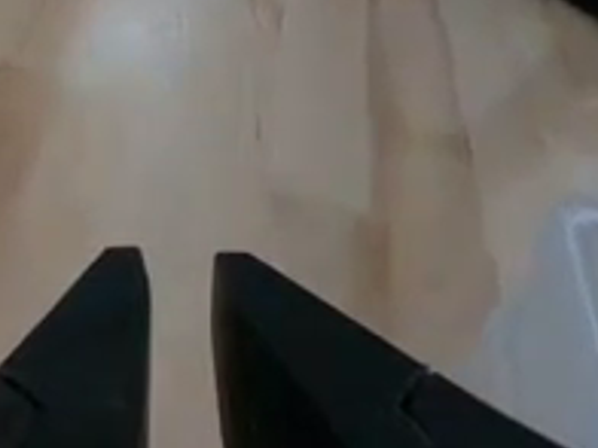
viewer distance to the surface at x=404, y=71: 450 mm
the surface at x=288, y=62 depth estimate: 396 mm
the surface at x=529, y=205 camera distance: 426 mm
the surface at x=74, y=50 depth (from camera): 313 mm
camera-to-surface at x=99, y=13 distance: 339 mm
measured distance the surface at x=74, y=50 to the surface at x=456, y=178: 166 mm
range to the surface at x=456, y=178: 406 mm
